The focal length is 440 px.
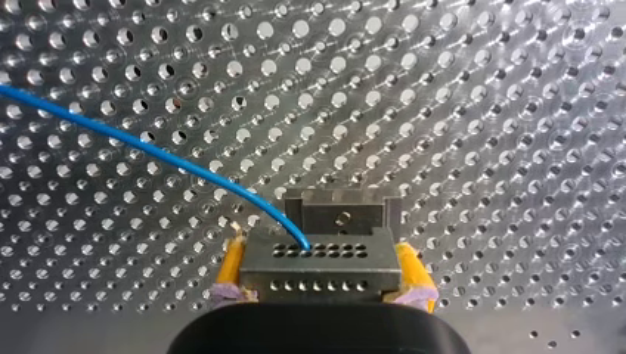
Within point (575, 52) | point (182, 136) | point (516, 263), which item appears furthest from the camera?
point (516, 263)

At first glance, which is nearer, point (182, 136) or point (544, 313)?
point (182, 136)

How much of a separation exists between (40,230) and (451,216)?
28.0cm

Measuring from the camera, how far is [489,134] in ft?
0.88

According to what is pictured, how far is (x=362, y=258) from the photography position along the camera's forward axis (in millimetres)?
116

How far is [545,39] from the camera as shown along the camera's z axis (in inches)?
9.59

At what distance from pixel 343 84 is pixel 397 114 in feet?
0.12

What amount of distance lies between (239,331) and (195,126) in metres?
0.21

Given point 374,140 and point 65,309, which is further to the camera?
point 65,309

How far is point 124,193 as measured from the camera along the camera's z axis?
0.970 feet

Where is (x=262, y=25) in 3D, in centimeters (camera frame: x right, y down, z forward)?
(-2.9, -9.1, 24.8)

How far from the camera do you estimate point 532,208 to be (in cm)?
28.5

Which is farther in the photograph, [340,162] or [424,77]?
[340,162]

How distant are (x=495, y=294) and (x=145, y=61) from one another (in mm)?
275

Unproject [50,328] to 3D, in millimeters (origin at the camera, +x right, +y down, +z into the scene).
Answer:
(-205, 108, 346)

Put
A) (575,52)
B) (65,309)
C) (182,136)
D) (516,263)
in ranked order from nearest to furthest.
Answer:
(575,52) → (182,136) → (516,263) → (65,309)

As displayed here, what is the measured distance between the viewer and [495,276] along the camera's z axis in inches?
12.10

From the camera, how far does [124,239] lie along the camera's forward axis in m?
0.31

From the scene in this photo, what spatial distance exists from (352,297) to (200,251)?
0.22 meters

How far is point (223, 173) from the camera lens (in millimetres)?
285

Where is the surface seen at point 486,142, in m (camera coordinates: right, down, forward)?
(0.104, -0.028, 0.269)

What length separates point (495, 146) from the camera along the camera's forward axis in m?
0.27
